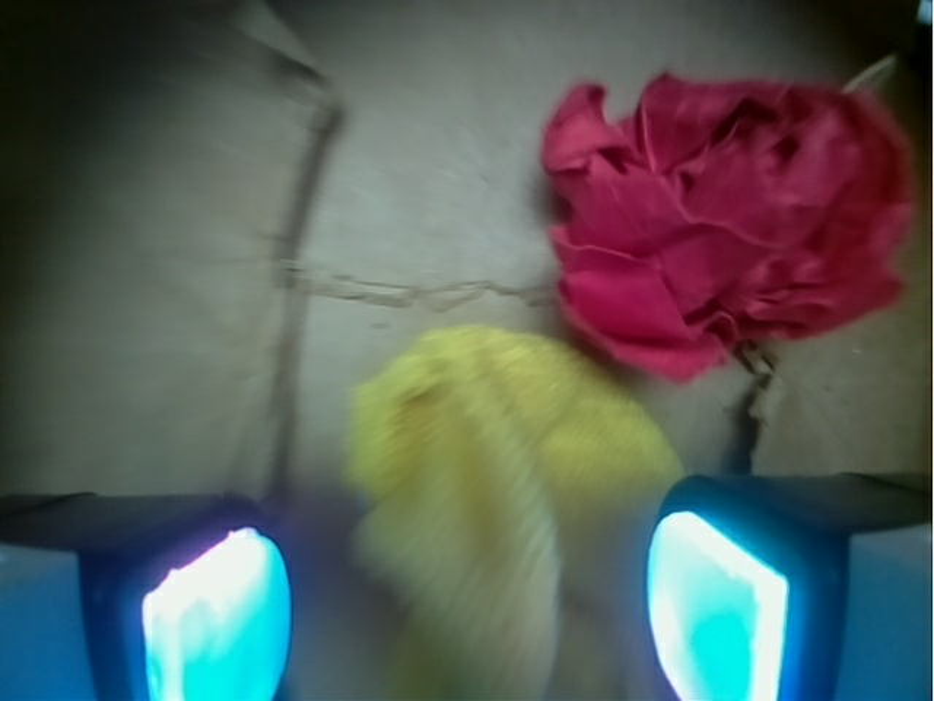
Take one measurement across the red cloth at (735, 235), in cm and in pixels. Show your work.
True size ≈ 4.6 cm
Edge pixels: (717, 82), (748, 340)
Apparent size = √((748 - 717)² + (340 - 82)²) = 260 px
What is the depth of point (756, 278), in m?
0.070
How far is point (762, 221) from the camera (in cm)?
6.5
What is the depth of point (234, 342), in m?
0.104
